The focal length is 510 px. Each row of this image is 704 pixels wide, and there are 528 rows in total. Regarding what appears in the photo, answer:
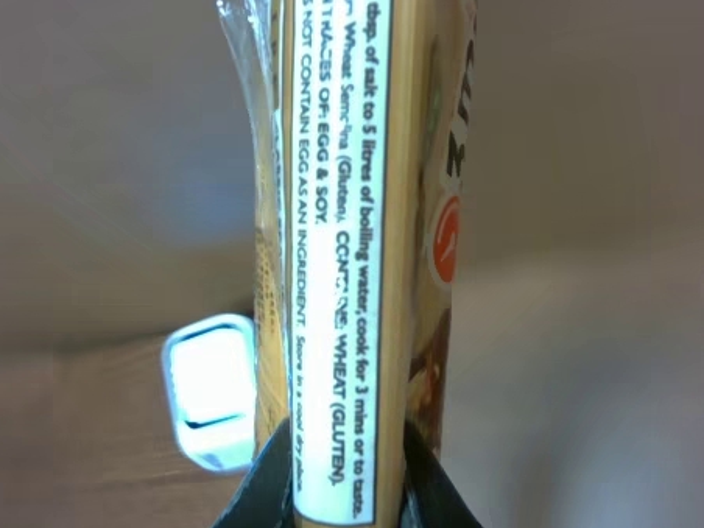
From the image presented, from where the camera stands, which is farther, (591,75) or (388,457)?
(591,75)

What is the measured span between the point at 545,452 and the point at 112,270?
431 millimetres

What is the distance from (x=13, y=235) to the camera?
46.7 cm

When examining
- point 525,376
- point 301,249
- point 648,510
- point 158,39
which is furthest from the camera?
point 525,376

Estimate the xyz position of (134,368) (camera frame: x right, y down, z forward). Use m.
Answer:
(-0.254, 0.122, 0.587)

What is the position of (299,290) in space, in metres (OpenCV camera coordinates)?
(-0.006, 0.003, 0.061)

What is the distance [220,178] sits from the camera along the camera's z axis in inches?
15.04

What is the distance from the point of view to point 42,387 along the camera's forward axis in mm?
618

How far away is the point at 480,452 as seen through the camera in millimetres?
413

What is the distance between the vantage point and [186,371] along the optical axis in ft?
1.483

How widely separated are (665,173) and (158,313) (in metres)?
0.508

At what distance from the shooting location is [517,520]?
1.239 feet

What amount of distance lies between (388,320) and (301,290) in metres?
0.011

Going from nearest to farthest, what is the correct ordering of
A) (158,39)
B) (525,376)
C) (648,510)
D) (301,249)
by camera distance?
(301,249), (158,39), (648,510), (525,376)

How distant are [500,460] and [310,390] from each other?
0.391 m

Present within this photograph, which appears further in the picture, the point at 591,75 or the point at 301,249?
the point at 591,75

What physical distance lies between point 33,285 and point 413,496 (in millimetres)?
591

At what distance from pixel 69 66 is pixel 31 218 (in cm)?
19.2

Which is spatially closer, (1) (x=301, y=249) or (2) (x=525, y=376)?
(1) (x=301, y=249)

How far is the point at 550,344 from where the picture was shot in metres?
0.443

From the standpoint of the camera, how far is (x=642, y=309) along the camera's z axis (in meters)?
0.434

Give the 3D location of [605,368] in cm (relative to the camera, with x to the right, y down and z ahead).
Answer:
(20.9, 8.6, 41.7)

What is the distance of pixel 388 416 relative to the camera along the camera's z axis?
63mm
